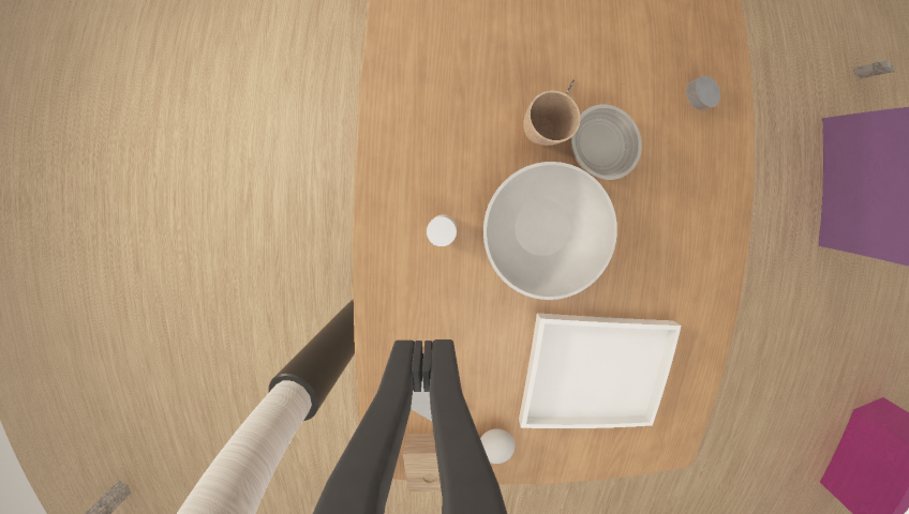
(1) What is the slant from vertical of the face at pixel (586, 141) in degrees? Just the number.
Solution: 90
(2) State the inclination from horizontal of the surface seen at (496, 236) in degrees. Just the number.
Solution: 49
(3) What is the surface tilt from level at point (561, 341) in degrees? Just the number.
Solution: 0
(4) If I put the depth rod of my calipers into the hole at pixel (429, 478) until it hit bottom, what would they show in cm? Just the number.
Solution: 0.6
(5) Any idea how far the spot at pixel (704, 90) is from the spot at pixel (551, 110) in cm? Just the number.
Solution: 25.4
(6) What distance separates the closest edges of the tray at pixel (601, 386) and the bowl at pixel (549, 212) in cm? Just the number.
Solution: 4.3
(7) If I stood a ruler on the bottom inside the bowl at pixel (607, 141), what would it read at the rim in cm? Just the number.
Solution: 3.1
